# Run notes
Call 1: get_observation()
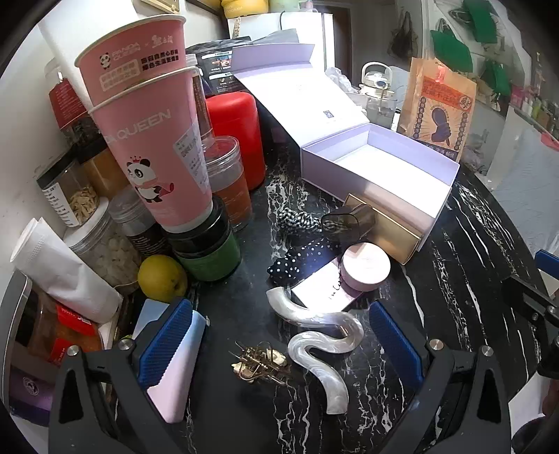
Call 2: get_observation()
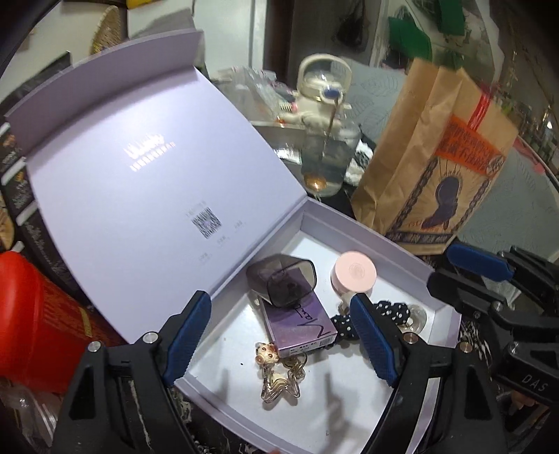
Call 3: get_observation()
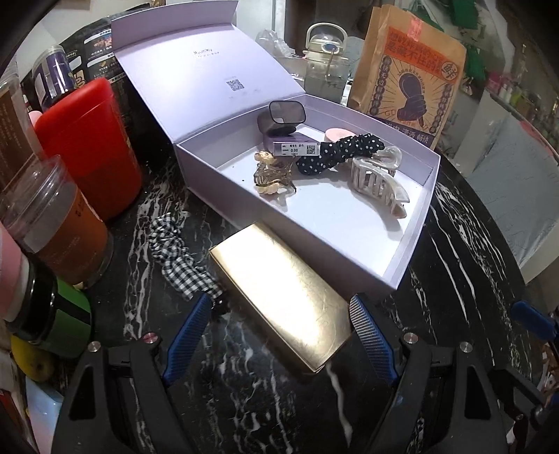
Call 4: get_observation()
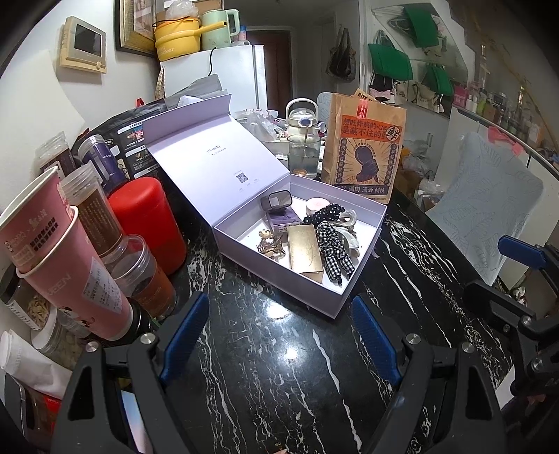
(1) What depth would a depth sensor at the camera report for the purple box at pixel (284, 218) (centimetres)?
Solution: 37.6 cm
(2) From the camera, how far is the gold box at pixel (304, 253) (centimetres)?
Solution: 30.7 cm
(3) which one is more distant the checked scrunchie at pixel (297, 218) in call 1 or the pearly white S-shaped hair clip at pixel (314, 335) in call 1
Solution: the checked scrunchie
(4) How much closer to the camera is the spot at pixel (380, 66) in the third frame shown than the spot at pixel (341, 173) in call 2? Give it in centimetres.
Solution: 12.8 cm
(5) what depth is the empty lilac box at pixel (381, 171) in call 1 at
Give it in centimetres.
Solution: 36.0 cm
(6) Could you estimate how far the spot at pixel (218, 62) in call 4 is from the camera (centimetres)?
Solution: 73.8 cm
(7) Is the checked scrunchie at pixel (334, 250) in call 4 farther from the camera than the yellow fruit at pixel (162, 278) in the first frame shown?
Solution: yes
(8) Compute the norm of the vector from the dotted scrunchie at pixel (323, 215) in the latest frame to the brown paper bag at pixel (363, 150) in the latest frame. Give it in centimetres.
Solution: 17.0 cm
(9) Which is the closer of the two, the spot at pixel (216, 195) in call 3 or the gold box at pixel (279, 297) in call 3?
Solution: the gold box at pixel (279, 297) in call 3
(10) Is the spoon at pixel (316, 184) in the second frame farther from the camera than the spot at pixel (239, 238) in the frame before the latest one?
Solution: yes
